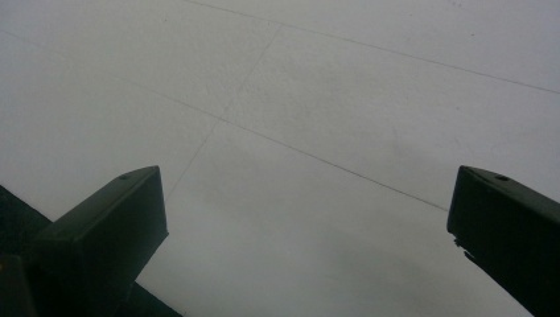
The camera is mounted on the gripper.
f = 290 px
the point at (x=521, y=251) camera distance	68 millimetres
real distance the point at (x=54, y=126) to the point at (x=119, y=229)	205 millimetres
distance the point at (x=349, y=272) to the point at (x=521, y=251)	87 millimetres
